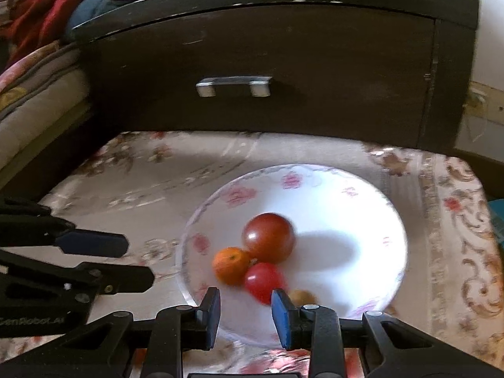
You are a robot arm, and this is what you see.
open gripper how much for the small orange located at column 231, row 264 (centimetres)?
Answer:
2.9 centimetres
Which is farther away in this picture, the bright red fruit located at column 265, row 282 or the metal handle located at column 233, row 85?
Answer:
the metal handle
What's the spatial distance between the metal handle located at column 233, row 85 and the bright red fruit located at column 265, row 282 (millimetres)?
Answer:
238 millimetres
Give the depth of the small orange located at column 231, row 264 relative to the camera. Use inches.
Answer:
8.8 inches
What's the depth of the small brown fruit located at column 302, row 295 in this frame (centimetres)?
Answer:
19.0 centimetres
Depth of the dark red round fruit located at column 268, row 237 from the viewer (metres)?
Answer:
0.222 metres
